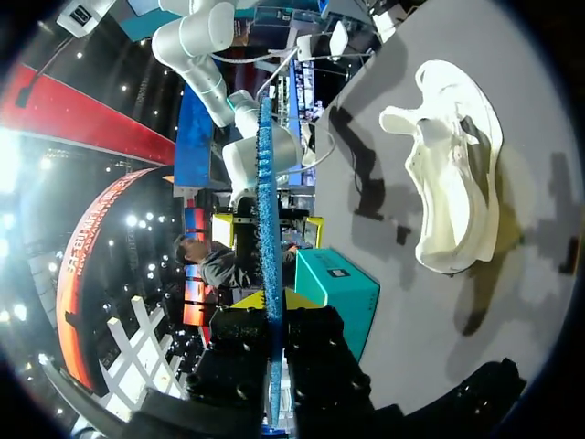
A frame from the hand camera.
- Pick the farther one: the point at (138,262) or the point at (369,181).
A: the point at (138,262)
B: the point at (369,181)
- A
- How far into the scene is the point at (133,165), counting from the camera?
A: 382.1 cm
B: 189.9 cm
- A
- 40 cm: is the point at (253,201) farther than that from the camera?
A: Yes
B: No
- B
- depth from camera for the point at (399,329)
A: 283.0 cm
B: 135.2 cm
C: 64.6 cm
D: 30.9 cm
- D
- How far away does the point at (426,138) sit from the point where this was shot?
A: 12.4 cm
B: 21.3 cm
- A
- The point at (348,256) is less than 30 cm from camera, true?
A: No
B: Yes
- A
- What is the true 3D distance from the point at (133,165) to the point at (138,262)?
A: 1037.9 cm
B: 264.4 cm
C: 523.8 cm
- B
